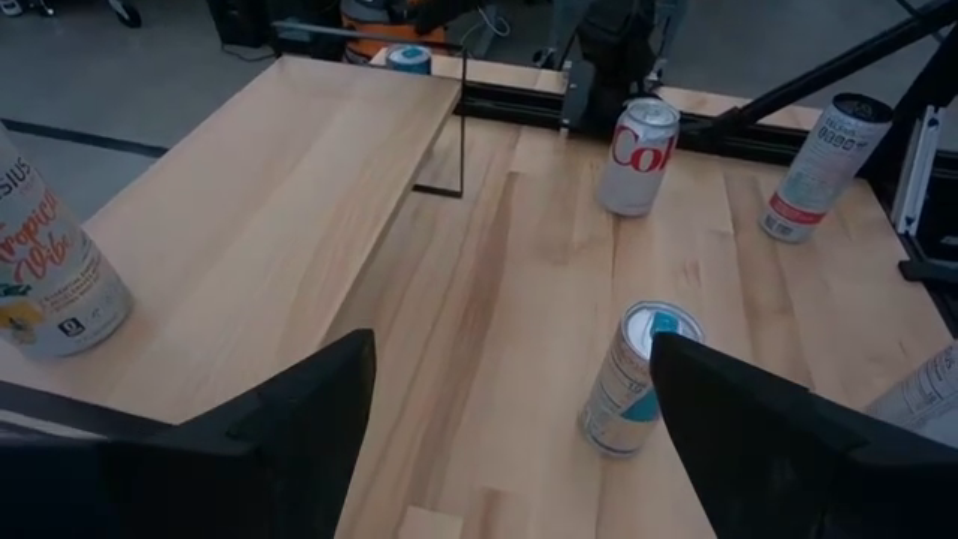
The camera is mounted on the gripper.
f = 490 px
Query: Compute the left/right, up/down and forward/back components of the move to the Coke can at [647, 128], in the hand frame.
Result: The move is 156 millimeters to the right, 28 millimeters up and 417 millimeters forward.
